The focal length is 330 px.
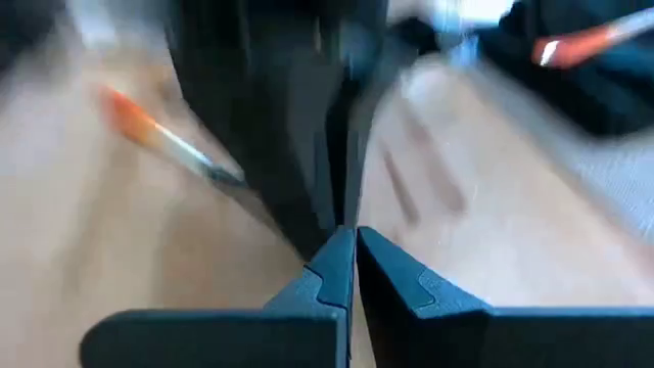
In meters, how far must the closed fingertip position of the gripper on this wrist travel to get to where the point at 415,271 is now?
0.04

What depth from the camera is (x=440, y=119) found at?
0.18 m

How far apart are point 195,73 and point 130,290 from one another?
0.309ft

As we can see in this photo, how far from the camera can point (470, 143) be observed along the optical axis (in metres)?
0.17

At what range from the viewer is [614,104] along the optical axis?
151mm

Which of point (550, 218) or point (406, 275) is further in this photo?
point (550, 218)

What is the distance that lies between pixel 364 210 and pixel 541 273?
70 mm

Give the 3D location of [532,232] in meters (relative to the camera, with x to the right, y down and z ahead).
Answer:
(0.081, 0.019, 0.131)

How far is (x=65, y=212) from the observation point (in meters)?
0.16

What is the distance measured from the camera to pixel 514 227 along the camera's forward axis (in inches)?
5.25

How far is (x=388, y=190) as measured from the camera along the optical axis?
0.15m

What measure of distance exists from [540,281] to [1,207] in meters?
0.25

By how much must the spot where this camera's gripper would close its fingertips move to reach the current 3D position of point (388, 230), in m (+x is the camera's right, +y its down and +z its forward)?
(0.015, 0.001, 0.029)

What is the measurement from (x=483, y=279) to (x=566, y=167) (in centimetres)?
7.4

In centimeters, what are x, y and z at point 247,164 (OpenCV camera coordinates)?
(-2.5, -0.6, 10.5)

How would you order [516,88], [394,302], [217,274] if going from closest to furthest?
[394,302] < [217,274] < [516,88]

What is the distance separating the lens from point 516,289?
0.384ft

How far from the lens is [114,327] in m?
0.03

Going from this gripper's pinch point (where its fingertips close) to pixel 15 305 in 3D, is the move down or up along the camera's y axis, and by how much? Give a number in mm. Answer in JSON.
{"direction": "down", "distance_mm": 29}

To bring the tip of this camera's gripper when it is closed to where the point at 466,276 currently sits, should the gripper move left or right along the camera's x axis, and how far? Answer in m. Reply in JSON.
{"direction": "right", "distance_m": 0.040}

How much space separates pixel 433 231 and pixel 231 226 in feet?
0.28

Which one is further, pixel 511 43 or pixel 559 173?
pixel 511 43

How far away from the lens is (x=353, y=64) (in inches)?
4.45

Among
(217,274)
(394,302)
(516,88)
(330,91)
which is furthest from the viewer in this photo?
(516,88)

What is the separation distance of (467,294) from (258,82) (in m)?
0.07

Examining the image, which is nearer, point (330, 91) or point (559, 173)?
point (330, 91)

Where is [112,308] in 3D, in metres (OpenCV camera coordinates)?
(-0.083, 0.047, 0.126)
